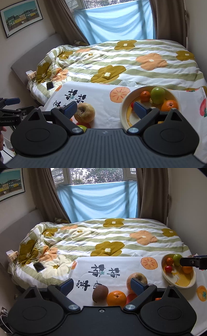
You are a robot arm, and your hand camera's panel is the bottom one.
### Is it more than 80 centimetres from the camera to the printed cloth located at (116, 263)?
no

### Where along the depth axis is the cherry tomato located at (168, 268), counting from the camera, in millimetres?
331 millimetres

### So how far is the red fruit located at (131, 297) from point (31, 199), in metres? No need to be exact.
1.88 metres

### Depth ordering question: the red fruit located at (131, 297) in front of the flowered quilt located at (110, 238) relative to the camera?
yes

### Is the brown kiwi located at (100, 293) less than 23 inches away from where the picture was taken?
yes

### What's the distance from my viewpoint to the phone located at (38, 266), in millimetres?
728 millimetres

